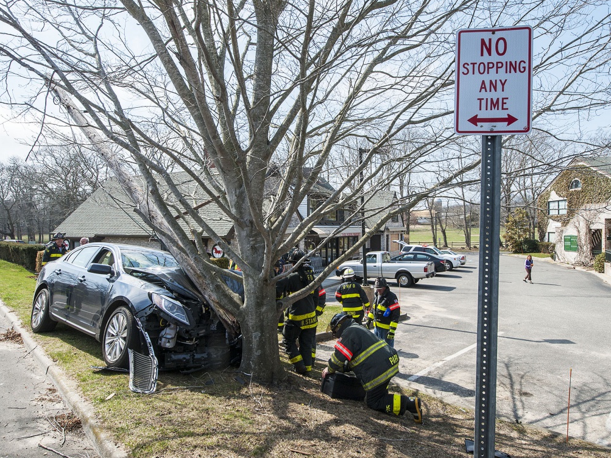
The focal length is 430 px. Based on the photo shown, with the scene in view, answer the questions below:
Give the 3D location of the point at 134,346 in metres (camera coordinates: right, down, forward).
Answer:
(-1.85, 1.29, 4.76)

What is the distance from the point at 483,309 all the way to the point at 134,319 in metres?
3.95

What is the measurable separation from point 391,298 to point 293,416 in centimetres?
349

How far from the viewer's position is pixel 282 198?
5.77m

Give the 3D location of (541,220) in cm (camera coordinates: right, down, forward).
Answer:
(2117, -73, 3783)

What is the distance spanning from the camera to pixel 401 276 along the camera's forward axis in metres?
19.9

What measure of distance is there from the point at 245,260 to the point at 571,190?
29.7 meters

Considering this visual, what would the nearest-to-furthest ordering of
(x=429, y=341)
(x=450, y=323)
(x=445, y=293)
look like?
(x=429, y=341) < (x=450, y=323) < (x=445, y=293)

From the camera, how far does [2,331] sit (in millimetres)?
7549

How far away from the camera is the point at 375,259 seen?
2121 cm

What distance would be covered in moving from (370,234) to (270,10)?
271 centimetres

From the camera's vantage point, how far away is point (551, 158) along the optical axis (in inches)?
195

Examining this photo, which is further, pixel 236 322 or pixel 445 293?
pixel 445 293

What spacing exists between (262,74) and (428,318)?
8.95 meters

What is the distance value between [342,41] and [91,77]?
2847 mm

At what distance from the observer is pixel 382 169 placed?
20.2 feet

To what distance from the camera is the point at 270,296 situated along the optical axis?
519cm

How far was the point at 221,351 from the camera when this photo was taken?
18.0 ft

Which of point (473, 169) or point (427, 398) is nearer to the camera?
point (473, 169)

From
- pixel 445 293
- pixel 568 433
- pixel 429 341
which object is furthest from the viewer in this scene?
pixel 445 293

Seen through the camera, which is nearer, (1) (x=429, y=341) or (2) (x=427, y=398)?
(2) (x=427, y=398)

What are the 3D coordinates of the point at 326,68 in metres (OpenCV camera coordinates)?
(0.21, -1.61, 4.33)

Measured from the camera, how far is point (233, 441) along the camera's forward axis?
3520 mm
